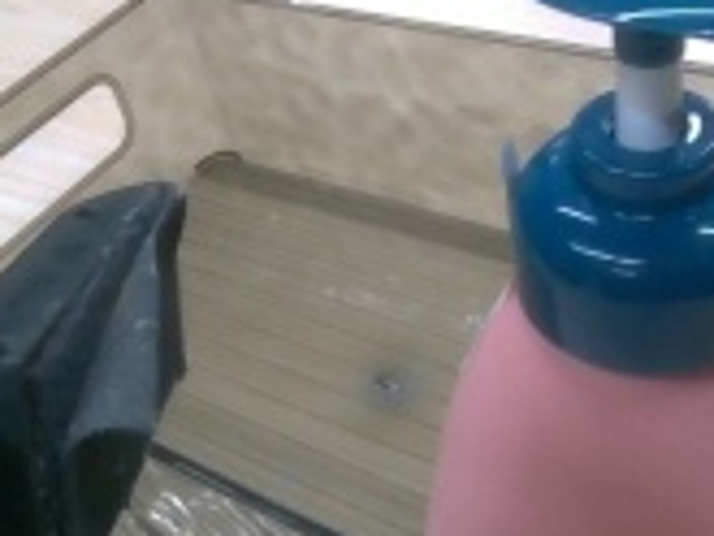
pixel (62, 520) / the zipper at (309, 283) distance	no zipper visible
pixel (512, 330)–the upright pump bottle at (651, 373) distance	23 mm
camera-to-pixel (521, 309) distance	138 mm
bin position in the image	(2, 196)
